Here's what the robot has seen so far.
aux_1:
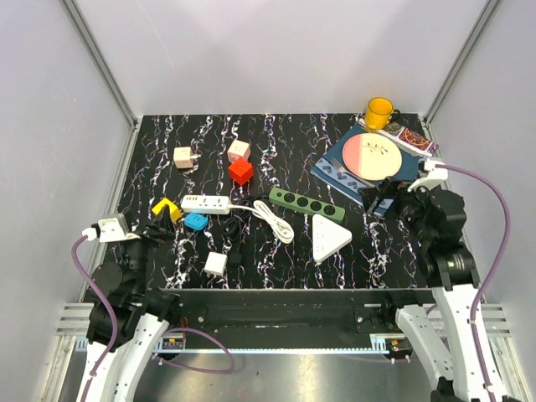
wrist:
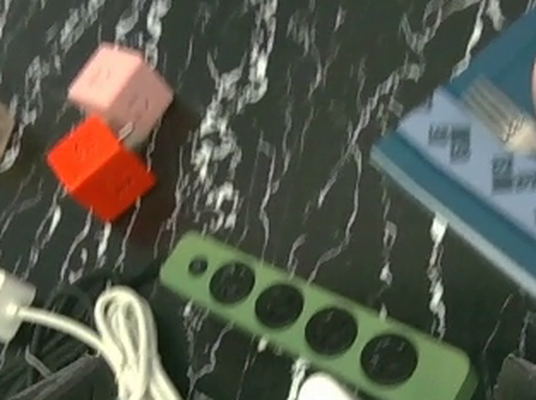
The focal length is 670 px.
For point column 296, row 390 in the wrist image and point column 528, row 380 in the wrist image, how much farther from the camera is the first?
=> About 33.0 cm.
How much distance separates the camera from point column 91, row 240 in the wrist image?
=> About 61.5 cm.
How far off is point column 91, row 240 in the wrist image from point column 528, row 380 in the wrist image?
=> About 53.7 cm.
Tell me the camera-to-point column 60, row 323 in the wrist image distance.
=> About 51.6 cm.
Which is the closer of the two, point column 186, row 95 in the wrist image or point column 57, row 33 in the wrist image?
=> Point column 186, row 95 in the wrist image.
